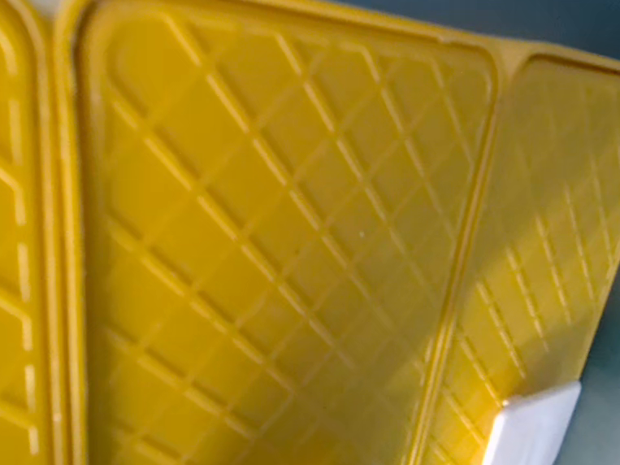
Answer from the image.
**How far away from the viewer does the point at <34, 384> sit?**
6.9 centimeters

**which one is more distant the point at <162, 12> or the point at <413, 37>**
the point at <413, 37>

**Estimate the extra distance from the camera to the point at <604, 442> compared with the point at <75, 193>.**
9.9 centimeters

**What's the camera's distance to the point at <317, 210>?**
8.6 centimeters

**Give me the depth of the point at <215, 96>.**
7.2 centimeters

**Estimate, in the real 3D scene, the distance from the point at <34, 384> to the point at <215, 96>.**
4.1 centimeters

